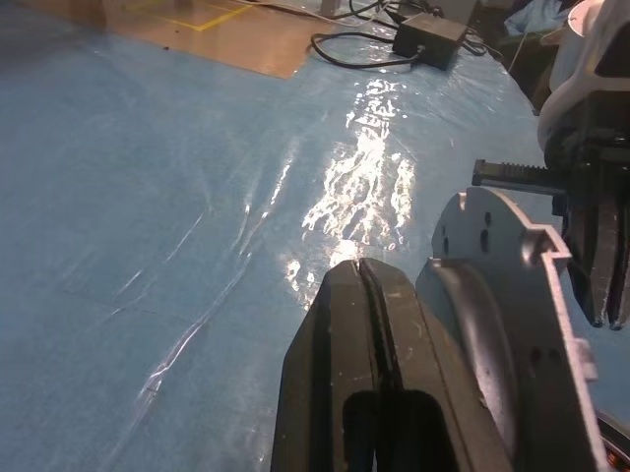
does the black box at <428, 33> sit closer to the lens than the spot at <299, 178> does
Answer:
No
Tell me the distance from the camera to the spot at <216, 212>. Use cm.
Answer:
23
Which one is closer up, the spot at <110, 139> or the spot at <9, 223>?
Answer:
spot at <9, 223>
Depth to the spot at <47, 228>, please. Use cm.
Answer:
20
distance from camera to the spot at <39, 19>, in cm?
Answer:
42
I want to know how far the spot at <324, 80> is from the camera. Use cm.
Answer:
43
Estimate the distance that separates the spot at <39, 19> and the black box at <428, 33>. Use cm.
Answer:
48
